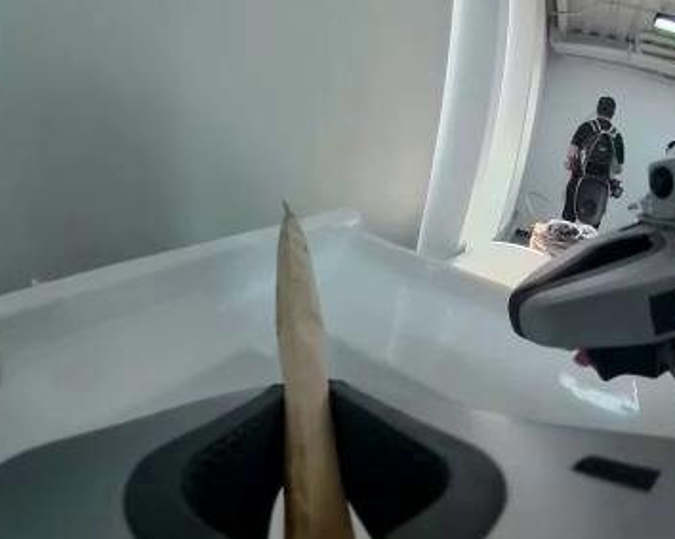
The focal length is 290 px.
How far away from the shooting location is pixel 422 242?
4.182 ft

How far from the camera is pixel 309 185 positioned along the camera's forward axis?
22.23 inches

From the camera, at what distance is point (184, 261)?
26.1 centimetres

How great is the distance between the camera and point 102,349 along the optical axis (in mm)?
175

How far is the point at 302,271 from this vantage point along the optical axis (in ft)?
0.44

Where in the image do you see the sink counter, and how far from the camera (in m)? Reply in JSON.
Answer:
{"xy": [155, 296], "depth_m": 0.236}

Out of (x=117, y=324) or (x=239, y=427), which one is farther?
(x=117, y=324)

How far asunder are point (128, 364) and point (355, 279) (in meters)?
0.27

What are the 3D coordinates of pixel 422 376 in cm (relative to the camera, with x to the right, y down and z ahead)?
(7.6, 9.5, 24.8)

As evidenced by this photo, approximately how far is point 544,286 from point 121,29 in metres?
0.45

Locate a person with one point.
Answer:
[593, 157]

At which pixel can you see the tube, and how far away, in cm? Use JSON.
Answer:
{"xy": [298, 305], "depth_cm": 12.2}

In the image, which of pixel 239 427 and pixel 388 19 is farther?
pixel 388 19

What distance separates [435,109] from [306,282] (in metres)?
1.11

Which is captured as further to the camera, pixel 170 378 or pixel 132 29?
pixel 132 29

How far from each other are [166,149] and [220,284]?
0.20m

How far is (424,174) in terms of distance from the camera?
1080 mm

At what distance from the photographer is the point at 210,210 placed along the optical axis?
40.4 cm

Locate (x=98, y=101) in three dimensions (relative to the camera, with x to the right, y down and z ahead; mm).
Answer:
(-265, -184, 224)

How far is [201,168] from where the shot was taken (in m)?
0.36
